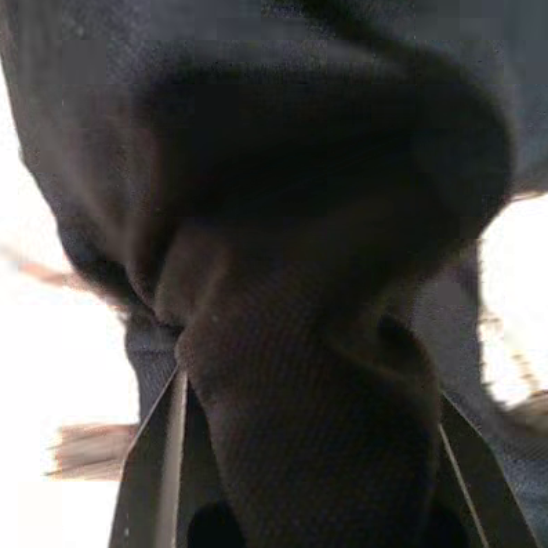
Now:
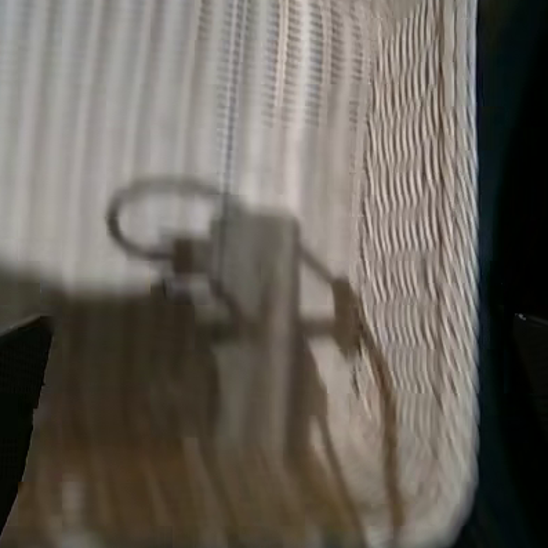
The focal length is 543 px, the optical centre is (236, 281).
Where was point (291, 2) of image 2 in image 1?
out of view
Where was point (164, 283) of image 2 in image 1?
out of view
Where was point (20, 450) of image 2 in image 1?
on the gripper
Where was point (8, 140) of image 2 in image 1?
out of view
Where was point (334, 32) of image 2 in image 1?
out of view
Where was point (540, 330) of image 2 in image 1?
on the gripper
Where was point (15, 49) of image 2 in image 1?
out of view
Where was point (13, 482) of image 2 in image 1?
on the gripper
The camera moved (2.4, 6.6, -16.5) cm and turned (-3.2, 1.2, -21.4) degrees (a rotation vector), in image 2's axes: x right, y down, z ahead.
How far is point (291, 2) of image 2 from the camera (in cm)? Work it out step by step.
In image 1: out of view, so can't triangulate
Depth by eye ~ 28.1 cm
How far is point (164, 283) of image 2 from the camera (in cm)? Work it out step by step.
In image 1: out of view, so can't triangulate
Depth by eye ~ 26.7 cm
